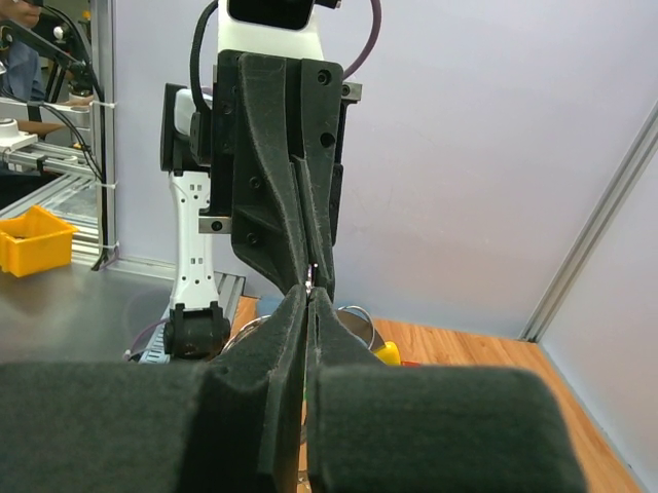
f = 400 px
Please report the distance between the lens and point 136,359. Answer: 648 millimeters
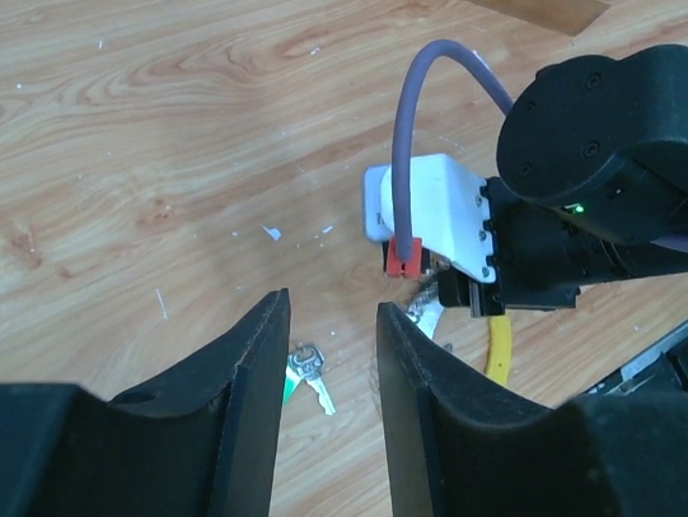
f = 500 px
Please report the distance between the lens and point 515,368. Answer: 405 millimeters
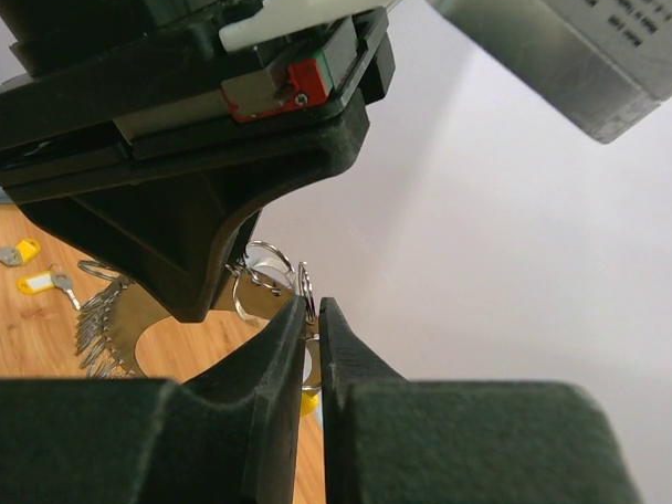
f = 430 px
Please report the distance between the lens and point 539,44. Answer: 62 millimeters
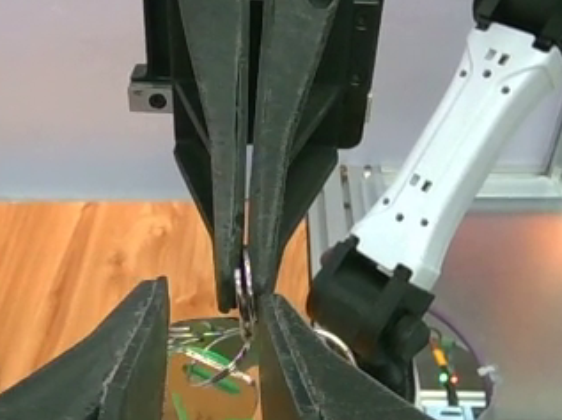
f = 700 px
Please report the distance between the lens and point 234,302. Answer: 165 millimeters
